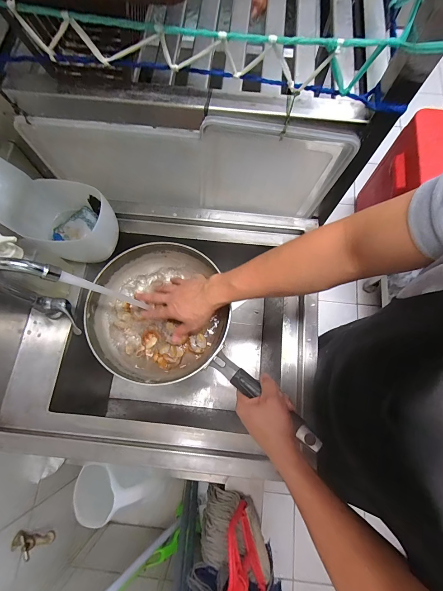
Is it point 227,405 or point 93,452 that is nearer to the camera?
point 93,452

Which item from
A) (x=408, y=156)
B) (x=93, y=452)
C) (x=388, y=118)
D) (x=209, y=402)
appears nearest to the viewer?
(x=388, y=118)

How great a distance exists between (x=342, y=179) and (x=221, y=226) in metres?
0.271

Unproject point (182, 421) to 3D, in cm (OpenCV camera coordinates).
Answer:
(-9.7, 31.5, 67.4)

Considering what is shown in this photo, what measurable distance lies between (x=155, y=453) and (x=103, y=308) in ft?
0.981

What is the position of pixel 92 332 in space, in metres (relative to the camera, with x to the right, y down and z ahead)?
(-0.251, 0.073, 0.526)

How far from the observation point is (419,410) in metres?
0.229

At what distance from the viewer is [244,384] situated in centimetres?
45.1

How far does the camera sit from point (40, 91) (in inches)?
15.90

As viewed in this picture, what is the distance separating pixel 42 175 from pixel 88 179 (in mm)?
93

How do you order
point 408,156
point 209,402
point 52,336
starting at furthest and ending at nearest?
point 408,156, point 209,402, point 52,336

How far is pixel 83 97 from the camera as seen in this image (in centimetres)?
40.1

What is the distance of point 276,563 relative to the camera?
115.6 centimetres

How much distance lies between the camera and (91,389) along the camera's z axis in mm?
785

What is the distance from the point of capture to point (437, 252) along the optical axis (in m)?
0.249

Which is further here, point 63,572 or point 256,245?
point 63,572

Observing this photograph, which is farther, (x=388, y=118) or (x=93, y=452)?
(x=93, y=452)

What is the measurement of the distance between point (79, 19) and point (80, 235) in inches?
14.61

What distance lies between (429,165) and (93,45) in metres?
1.357

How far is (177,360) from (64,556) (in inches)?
36.30

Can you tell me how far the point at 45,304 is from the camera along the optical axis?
1.758ft

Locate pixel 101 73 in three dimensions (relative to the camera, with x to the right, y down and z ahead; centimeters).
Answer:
(-17.9, -33.1, 40.2)

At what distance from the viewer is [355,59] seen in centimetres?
40.4
